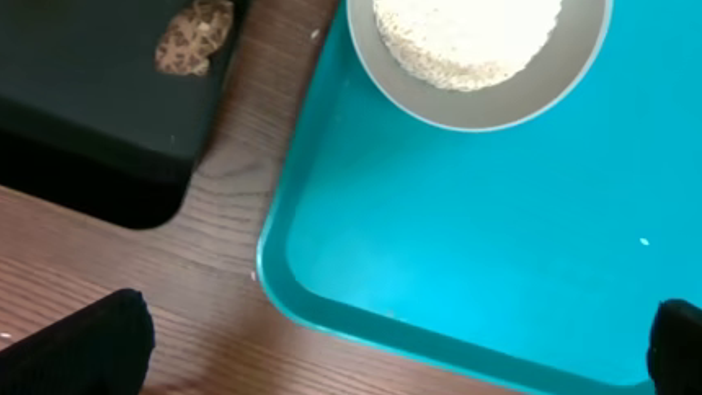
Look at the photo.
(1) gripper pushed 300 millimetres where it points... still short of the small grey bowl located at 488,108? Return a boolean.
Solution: false
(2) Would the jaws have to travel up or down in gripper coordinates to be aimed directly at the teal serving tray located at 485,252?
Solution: down
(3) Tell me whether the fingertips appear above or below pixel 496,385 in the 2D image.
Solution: above
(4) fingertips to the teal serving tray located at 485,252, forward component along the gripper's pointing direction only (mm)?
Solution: about 191 millimetres
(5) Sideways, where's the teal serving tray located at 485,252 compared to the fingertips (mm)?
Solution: 52 millimetres to the right
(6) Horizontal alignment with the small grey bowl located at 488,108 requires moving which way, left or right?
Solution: right
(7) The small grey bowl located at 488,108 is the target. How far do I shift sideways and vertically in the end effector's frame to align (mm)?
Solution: 46 millimetres to the right and 39 millimetres down
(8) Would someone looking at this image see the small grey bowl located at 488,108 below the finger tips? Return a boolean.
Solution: false
